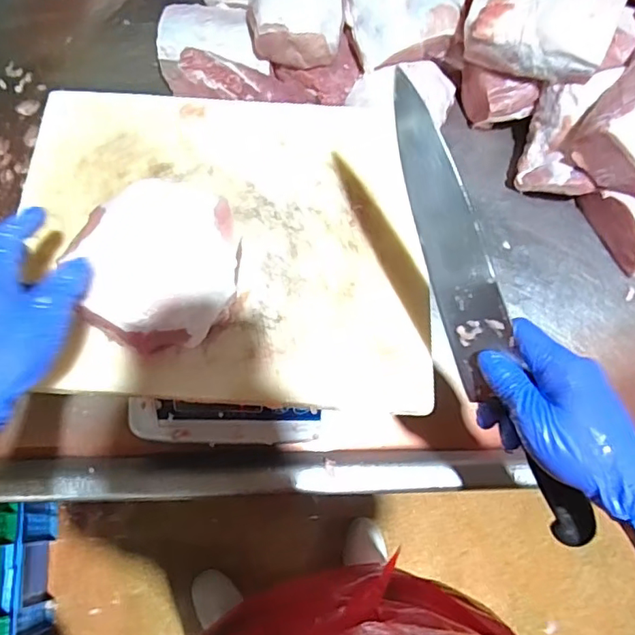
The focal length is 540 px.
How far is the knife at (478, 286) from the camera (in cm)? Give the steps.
Edges: (395, 70), (583, 545)
Real span across the line of sight ~ 38.1 cm
Apparent span = sqrt((583 - 395)**2 + (545 - 70)**2) = 511 px
Depth = focal length * real span / apparent span = 540 * 38.1 / 511 = 40.3 cm
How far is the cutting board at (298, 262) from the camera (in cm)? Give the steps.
Edges: (28, 267), (425, 267)
Real span across the line of sight ~ 36.2 cm
Apparent span = 425 - 28 = 397 px
Depth = focal length * real span / apparent span = 540 * 36.2 / 397 = 49.2 cm
